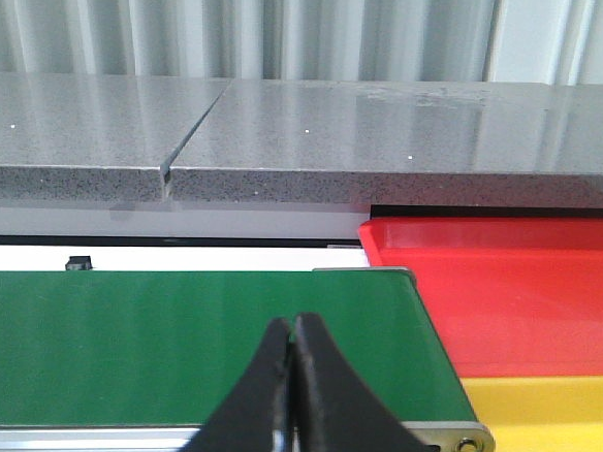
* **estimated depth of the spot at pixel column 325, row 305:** 33.6 cm
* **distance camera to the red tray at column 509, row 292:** 48.4 cm
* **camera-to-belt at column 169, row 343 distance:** 29.9 cm
